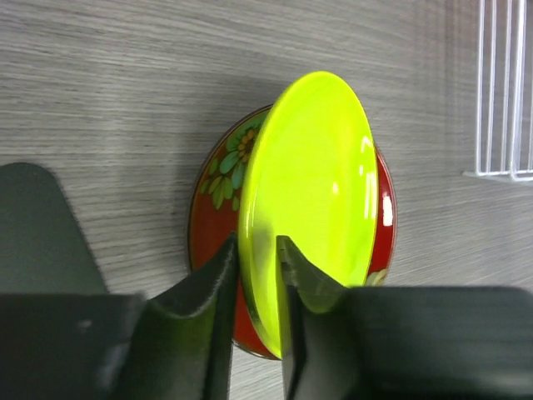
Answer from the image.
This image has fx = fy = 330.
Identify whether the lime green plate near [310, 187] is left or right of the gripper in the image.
The lime green plate near [310, 187]? right.

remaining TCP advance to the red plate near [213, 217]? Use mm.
16 mm forward.

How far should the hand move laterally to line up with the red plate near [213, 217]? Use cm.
2.3 cm left or so.

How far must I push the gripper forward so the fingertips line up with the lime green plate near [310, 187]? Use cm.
It's 3.9 cm.

